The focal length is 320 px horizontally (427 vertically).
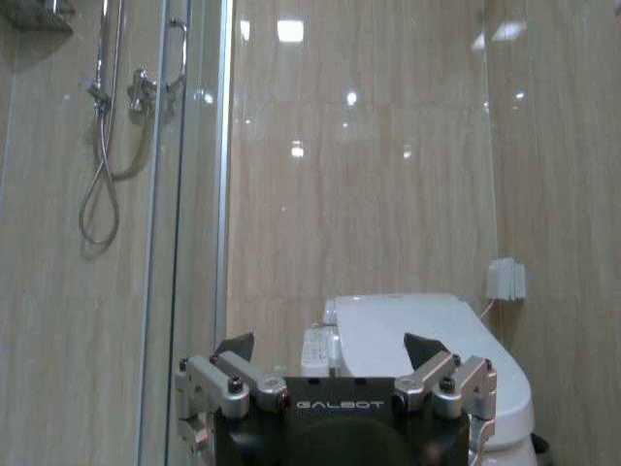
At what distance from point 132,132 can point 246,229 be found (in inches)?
21.68

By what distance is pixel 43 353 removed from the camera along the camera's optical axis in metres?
1.138

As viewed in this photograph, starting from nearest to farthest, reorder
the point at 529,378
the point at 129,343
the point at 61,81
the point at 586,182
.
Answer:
1. the point at 586,182
2. the point at 529,378
3. the point at 129,343
4. the point at 61,81

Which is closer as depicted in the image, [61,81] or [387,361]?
[387,361]

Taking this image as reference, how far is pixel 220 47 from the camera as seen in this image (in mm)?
1263

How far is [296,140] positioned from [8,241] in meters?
1.129

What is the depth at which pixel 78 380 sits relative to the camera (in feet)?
3.717

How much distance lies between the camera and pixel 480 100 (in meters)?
1.325

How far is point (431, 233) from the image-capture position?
1250 millimetres

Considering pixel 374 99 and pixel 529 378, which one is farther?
pixel 374 99

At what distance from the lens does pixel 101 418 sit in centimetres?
112.2

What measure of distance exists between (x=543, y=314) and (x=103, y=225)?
5.179 ft

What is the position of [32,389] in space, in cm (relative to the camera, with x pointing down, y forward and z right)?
(41.1, 112.3, -101.6)

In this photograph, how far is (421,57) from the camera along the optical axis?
133.9 centimetres

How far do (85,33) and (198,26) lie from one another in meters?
0.574

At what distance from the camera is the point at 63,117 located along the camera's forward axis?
4.077 feet

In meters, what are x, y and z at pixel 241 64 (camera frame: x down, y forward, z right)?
(-0.539, 1.302, -0.305)

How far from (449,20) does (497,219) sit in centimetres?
67.5

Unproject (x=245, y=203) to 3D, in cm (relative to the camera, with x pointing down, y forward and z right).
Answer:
(-10.1, 123.3, -27.3)

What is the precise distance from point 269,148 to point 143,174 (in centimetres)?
49.9

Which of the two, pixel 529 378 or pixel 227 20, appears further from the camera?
pixel 227 20

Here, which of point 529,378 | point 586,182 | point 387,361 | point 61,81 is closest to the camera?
point 387,361

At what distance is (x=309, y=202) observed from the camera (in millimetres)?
1244
